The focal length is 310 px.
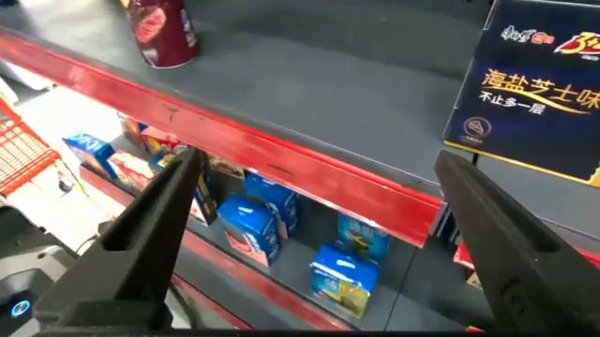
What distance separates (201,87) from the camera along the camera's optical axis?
1.036ft

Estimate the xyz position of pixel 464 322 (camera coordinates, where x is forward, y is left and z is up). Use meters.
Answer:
(0.511, -0.279, -0.260)

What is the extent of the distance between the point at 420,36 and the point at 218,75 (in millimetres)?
236

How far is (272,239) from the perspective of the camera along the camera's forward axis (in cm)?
57.0

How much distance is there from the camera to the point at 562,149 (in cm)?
18.9

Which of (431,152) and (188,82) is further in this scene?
(188,82)

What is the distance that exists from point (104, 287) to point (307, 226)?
23.45 inches

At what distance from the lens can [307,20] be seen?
0.410 meters

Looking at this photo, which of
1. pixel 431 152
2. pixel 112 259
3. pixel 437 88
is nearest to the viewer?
pixel 112 259

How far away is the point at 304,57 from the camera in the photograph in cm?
34.3

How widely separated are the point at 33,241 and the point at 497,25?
20.21 inches

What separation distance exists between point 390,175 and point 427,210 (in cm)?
3.4

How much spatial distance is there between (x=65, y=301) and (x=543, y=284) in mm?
105

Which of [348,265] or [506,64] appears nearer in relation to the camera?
[506,64]

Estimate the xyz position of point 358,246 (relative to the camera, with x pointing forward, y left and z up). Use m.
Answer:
(0.575, -0.112, -0.147)

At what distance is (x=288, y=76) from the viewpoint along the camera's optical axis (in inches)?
12.59

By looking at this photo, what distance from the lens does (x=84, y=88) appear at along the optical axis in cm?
38.2

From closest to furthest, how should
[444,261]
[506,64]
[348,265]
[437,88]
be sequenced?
[506,64], [437,88], [348,265], [444,261]

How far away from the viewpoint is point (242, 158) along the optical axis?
28.7cm

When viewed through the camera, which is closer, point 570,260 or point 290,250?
point 570,260

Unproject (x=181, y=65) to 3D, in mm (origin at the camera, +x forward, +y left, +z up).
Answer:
(349, 134, 118)

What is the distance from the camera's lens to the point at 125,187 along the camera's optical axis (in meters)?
0.756

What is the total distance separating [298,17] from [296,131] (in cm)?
23.8
